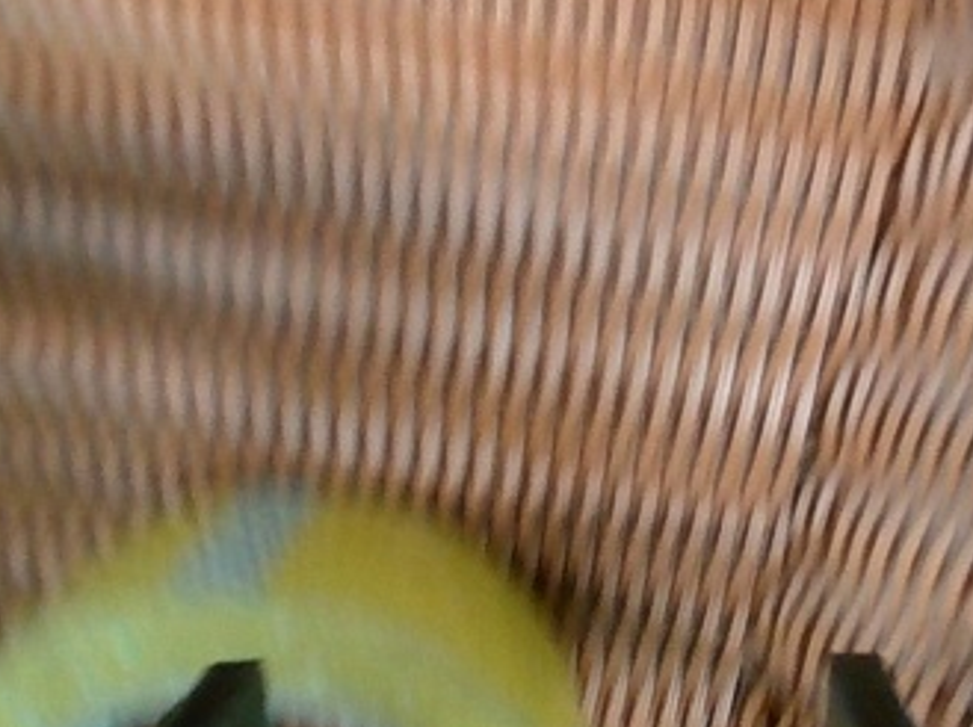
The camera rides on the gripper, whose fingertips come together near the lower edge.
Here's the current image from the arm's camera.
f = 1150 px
Which way, up or down in the wrist camera picture, should the jaws move so they point straight at the basket at (x=702, y=161)?
Direction: up.

Relative move from jaws to the tape at (x=424, y=642)?
Shift 18 millimeters left, 7 millimeters up and 3 millimeters forward.

Which side of the fingers is the basket at (x=702, y=161) on, and how far over?
Estimate: 25 millimeters right.

How far does the TCP still need to travel forward to reach the level of the basket at (x=702, y=161)?
Around 42 millimeters to go.

